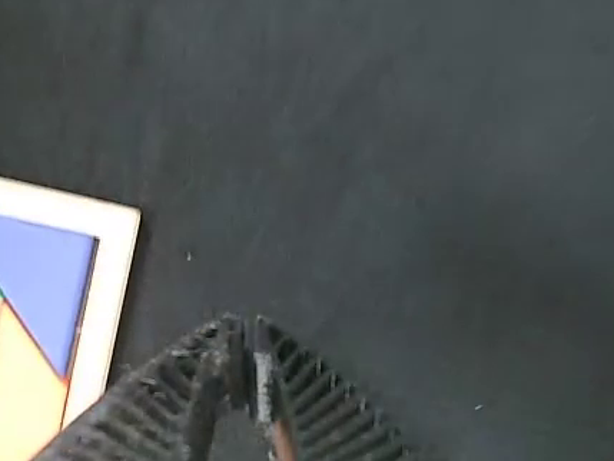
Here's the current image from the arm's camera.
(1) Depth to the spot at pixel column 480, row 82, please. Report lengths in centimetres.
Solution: 22.7
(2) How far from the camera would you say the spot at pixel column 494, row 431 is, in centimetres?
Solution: 23.4
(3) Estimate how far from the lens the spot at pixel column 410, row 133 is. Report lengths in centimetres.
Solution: 22.5
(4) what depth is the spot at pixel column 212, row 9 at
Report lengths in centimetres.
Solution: 21.5
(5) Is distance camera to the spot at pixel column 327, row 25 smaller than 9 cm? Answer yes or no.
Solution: No
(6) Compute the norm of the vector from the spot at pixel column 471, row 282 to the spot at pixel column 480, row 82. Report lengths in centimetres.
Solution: 6.9
